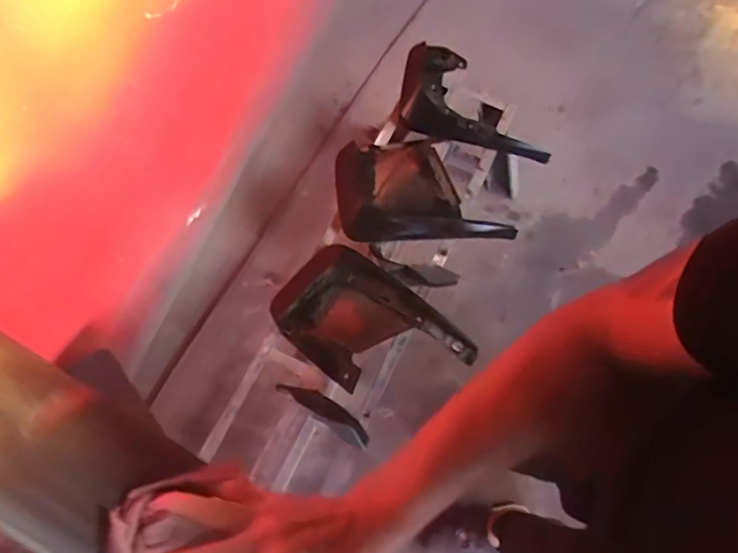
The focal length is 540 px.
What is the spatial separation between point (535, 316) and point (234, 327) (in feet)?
2.578

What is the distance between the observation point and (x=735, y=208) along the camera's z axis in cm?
148.5

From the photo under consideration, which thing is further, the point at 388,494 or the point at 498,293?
the point at 498,293

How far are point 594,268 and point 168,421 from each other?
1165 mm

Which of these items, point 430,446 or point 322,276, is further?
point 322,276

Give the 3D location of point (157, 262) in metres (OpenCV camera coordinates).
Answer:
(-0.527, -0.034, 1.355)

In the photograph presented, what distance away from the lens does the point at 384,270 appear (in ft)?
3.681

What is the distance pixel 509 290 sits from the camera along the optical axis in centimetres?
140.8

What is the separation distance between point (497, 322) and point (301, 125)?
735 millimetres

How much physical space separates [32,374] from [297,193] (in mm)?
1104

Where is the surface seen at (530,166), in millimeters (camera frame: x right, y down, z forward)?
(434, -295, 1462)

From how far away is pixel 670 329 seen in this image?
0.337 m

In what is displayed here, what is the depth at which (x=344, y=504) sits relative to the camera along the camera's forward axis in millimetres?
392

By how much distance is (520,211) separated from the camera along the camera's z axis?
1.563 metres

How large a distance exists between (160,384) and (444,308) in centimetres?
74.5

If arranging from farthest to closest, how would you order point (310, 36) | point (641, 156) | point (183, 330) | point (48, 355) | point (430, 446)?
point (310, 36), point (641, 156), point (183, 330), point (48, 355), point (430, 446)

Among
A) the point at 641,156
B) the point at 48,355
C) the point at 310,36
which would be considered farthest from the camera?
the point at 310,36

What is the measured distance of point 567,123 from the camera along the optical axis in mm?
1506

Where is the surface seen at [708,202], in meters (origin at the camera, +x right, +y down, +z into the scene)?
(0.923, -0.200, 1.483)

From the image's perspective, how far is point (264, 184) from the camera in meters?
1.446

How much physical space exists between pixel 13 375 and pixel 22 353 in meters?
0.032

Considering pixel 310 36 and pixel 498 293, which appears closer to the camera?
pixel 498 293

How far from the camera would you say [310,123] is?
147.7 centimetres
